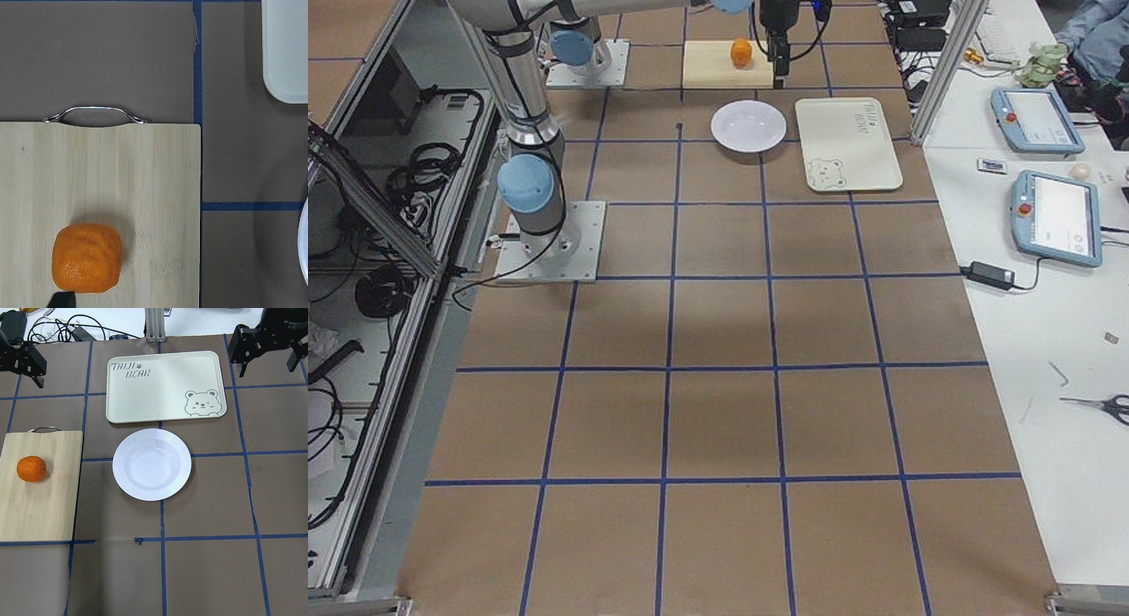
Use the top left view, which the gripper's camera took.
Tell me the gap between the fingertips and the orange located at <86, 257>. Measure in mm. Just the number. 262
